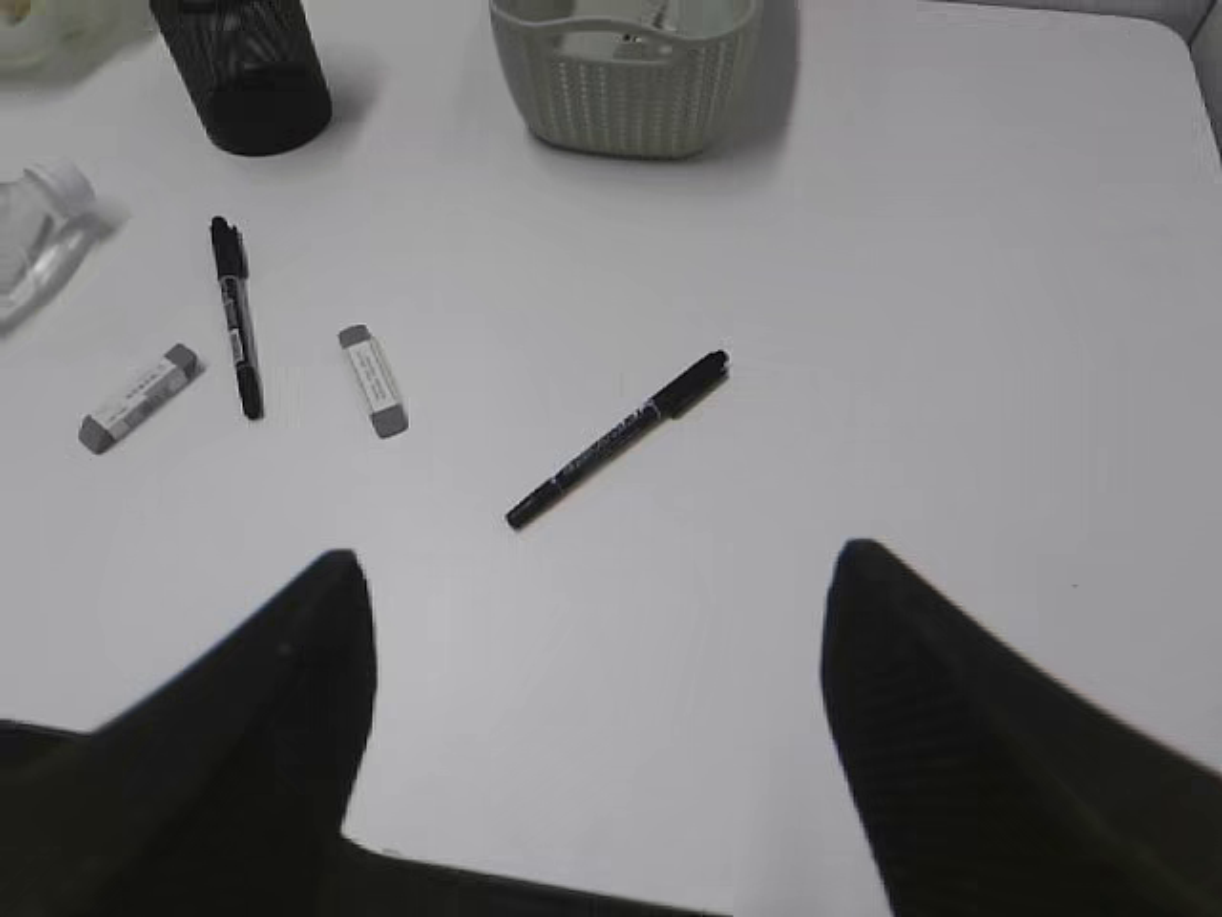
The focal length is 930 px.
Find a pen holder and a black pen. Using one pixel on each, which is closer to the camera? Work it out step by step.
Pen holder: pixel (243, 52), depth ≈ 51.3 cm
Black pen: pixel (669, 405), depth ≈ 44.8 cm
Comparison: 44.8 < 51.3
Closer to the camera: black pen
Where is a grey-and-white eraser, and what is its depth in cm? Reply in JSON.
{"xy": [363, 348], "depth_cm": 46.7}
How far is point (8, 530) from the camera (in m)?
0.424
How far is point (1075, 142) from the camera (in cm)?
55.7
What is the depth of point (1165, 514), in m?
0.420
